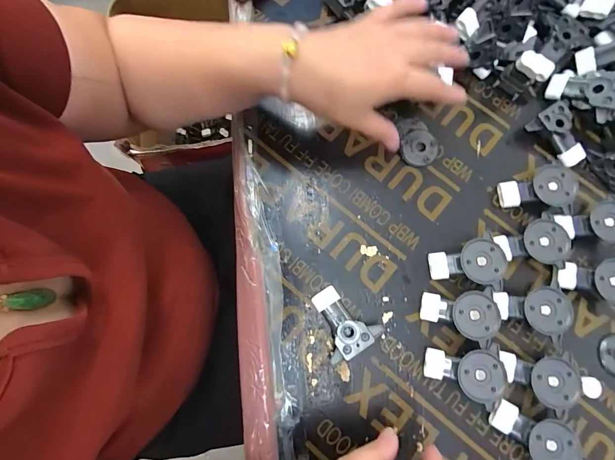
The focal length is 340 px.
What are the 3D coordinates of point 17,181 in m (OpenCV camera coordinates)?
(-0.169, -0.028, 0.196)

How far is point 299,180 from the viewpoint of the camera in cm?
36.7

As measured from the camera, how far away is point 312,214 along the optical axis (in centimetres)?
35.8

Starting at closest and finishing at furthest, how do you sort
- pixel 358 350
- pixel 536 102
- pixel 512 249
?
pixel 358 350 < pixel 512 249 < pixel 536 102

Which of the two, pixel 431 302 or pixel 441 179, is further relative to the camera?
pixel 441 179

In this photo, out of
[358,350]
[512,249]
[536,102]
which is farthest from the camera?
[536,102]

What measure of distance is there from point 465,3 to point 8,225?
45.3 cm

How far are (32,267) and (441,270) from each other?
0.33 metres

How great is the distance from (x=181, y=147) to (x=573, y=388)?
0.59 meters

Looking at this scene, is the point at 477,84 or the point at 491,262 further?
the point at 477,84

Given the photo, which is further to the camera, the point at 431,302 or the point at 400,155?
the point at 400,155

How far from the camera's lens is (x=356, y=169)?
0.37 m

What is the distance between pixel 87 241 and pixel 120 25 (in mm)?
227

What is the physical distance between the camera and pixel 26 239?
187 mm

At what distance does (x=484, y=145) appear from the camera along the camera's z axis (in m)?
0.38

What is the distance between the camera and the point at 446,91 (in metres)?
0.30

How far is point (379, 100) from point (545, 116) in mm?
203

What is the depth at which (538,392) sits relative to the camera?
0.30m

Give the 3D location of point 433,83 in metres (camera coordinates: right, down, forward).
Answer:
(0.109, -0.127, 0.290)

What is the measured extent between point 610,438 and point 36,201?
51.2 cm

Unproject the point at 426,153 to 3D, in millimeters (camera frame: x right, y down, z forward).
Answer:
(130, -83, 367)

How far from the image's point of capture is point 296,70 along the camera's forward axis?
0.27 metres

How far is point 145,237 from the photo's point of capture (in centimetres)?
27.5
